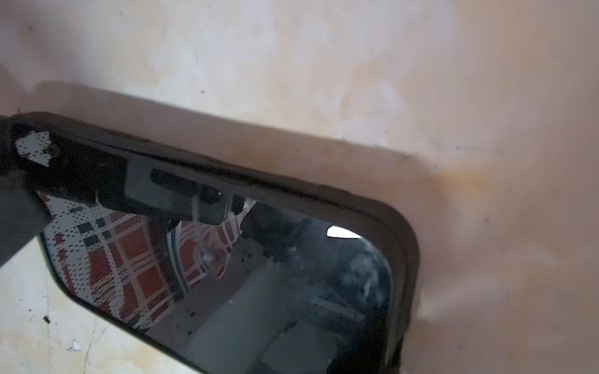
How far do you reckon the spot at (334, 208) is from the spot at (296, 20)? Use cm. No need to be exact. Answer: 4cm
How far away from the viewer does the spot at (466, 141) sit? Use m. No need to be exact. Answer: 0.07m
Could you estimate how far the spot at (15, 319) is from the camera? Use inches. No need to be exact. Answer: 9in
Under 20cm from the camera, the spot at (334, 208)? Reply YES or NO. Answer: YES
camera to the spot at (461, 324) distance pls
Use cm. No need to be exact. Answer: 8cm
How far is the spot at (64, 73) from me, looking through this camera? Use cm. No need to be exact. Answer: 13cm
